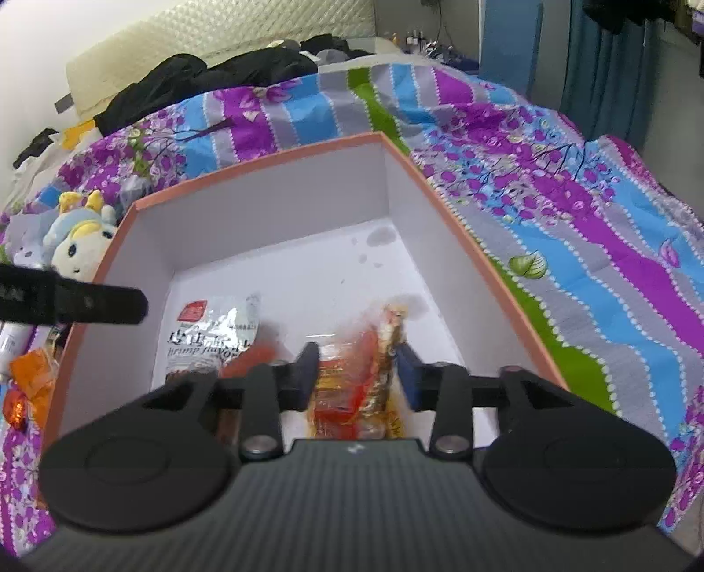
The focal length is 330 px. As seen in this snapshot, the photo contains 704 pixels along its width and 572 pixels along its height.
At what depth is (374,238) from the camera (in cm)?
39.1

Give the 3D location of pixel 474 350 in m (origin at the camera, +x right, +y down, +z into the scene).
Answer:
(0.087, 0.058, 0.228)

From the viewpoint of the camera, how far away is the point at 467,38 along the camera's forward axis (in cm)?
136.9

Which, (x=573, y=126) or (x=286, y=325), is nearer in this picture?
(x=286, y=325)

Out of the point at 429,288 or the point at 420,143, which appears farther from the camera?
the point at 420,143

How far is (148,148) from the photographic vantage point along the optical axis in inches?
19.34

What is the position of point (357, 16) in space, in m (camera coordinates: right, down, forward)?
(0.000, -1.415, 1.402)

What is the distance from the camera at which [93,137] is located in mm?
727

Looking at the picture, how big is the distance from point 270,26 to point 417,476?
191.6cm

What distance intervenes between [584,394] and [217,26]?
6.494 ft

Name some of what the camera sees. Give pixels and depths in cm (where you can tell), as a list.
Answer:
- blurred red-and-yellow packet (365, 352)
- silver shrimp-flavour packet (216, 335): 27.0 cm
- blurred orange-brown packet (253, 359)

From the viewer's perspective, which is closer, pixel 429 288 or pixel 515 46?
pixel 429 288

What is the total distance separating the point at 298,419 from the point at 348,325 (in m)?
0.106

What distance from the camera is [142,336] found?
0.945ft

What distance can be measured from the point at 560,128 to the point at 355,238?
477 millimetres

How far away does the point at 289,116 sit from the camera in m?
0.539

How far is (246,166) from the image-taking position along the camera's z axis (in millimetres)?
333

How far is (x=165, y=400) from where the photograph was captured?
71 mm
